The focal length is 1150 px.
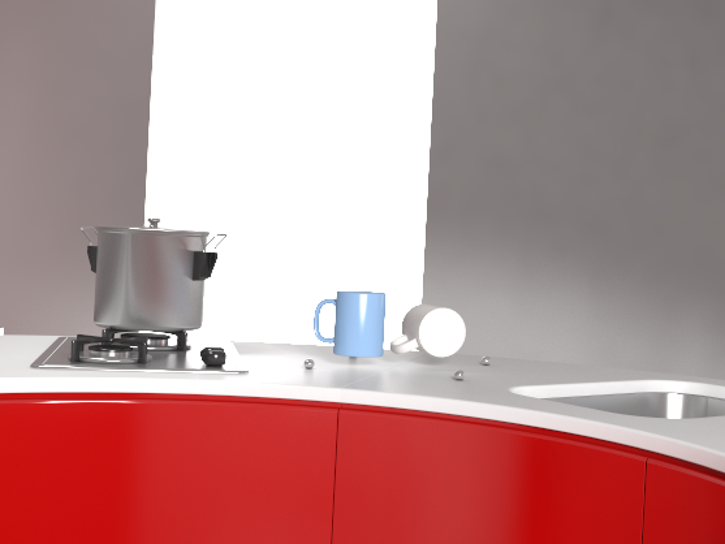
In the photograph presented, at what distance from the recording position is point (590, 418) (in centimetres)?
139

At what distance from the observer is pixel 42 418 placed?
1552 millimetres

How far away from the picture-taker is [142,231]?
1879 mm

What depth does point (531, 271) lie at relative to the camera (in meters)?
5.19

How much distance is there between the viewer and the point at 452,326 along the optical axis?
72.9 inches

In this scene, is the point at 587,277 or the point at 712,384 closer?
the point at 712,384

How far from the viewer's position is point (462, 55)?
17.3 ft

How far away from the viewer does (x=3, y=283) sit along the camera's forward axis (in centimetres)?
591

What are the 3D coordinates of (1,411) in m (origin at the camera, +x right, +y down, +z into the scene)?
(-0.46, 0.18, 1.53)

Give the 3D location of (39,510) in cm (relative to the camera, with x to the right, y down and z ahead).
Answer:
(-42, 31, 156)

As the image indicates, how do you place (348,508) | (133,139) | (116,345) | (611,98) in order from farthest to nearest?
(133,139) → (611,98) → (116,345) → (348,508)

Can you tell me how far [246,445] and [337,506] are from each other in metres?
0.15

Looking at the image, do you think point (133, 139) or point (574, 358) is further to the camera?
point (133, 139)

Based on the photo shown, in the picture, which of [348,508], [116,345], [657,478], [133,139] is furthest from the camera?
[133,139]

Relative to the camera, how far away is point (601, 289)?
5.11 meters

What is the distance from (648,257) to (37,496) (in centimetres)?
390

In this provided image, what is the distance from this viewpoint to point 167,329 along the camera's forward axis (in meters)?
1.90

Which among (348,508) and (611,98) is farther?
(611,98)

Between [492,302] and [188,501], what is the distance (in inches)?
147

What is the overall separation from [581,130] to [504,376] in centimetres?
350

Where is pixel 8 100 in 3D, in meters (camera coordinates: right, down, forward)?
(-1.76, -0.86, 5.88)

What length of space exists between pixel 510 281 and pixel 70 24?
2.53 metres

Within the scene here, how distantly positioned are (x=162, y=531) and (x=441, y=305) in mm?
3767
